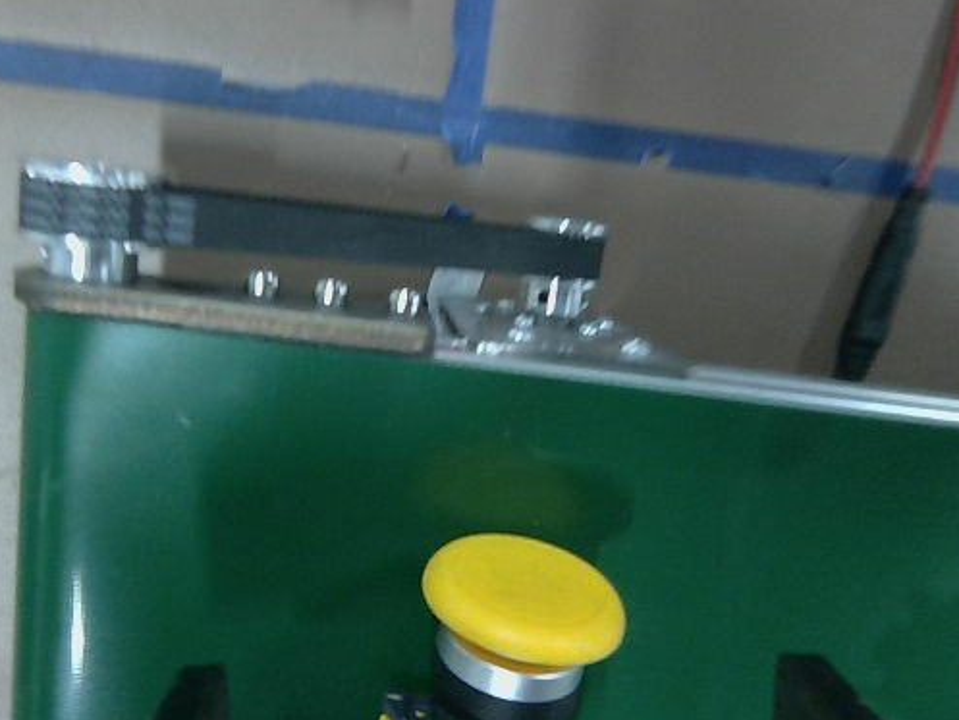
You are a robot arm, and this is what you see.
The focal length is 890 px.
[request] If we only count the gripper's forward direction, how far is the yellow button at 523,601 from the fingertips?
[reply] 0.010 meters
